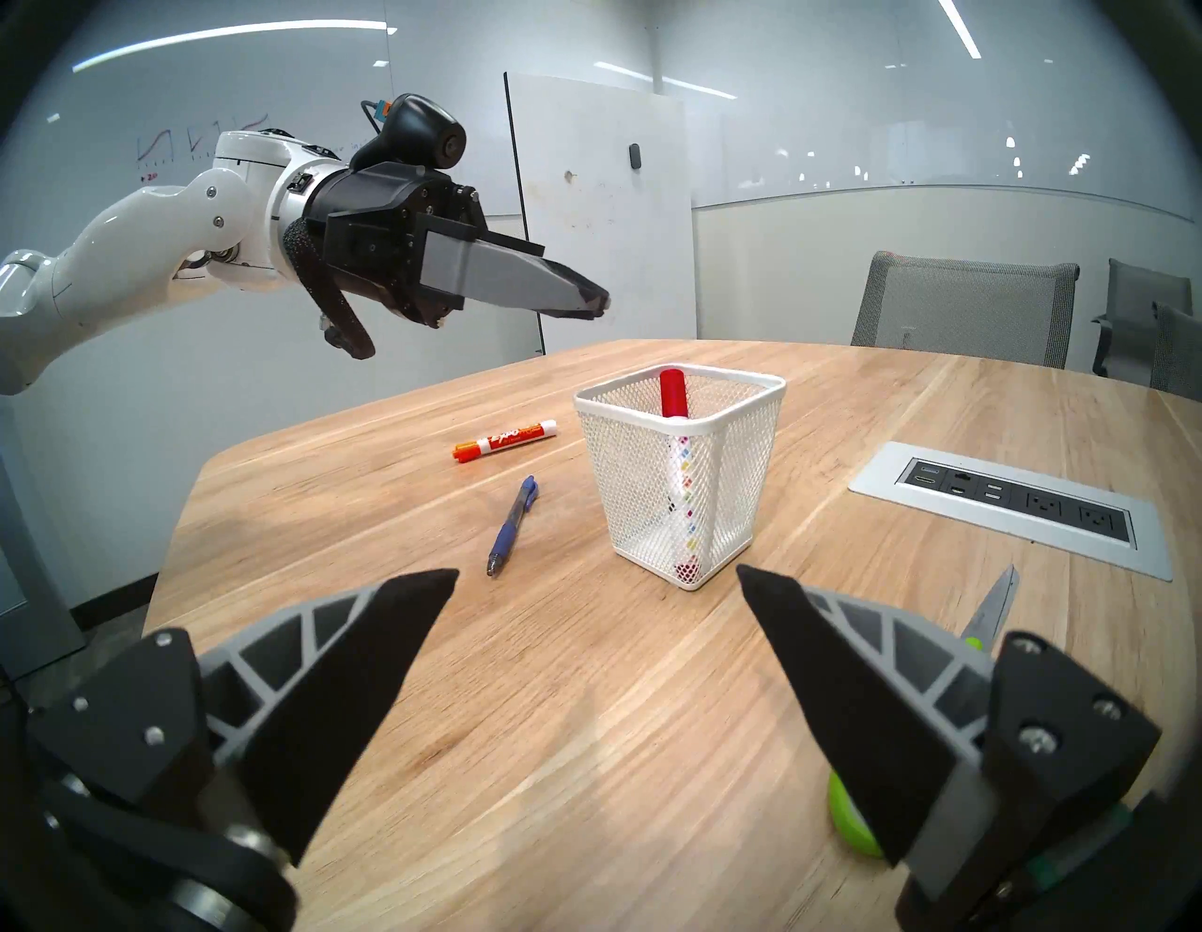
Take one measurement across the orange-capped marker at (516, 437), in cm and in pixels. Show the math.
Actual size ≈ 11.9 cm
Endpoints: (453, 455), (556, 426)
Size in pixels = √((556 - 453)² + (455 - 426)²) = 107 px
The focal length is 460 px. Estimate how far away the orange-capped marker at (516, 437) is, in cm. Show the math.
Distance from the camera = focal length · actual size / size in pixels = 460 · 11.9 / 107 = 51.2 cm
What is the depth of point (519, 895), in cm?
12.7
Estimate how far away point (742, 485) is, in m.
0.26
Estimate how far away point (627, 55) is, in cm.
239.3
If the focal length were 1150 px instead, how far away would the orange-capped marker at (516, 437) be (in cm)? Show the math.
Distance from the camera = focal length · actual size / size in pixels = 1150 · 11.9 / 107 = 127.9 cm
